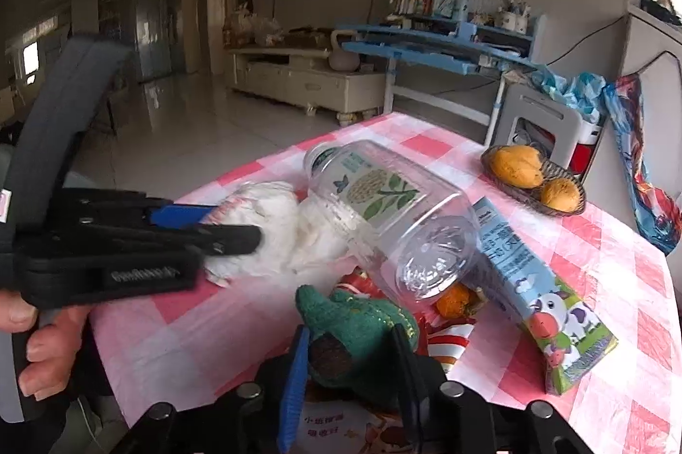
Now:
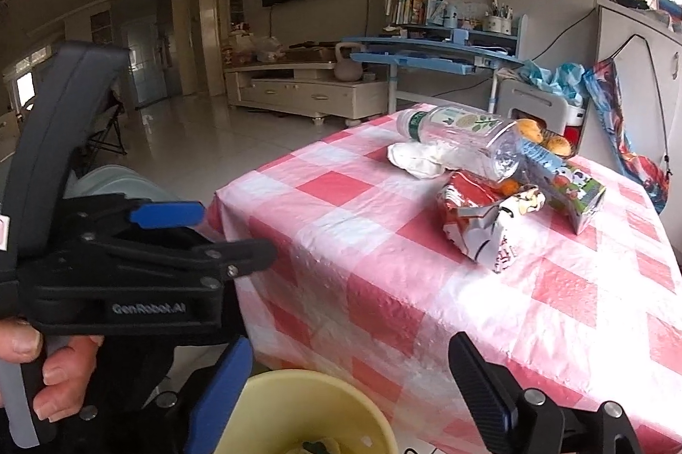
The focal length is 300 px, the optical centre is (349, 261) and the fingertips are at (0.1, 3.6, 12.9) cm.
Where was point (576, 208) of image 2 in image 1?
[552, 342]
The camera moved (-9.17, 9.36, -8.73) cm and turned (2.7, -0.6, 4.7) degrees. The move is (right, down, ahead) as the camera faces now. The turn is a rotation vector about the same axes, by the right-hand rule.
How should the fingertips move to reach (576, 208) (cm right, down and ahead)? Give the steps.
In image 1: (552, 342)
Lens distortion: too large to triangulate
Depth by eye ≈ 21.4 cm
Right of the camera ≈ 20.8 cm
Down from the camera ≈ -4.9 cm
Offset = (right, down, depth) - fingertips = (20.8, -4.9, 21.4) - (0.1, 3.6, 12.9) = (20.7, -8.5, 8.5) cm
If I closed now, would that point be between the fingertips? no
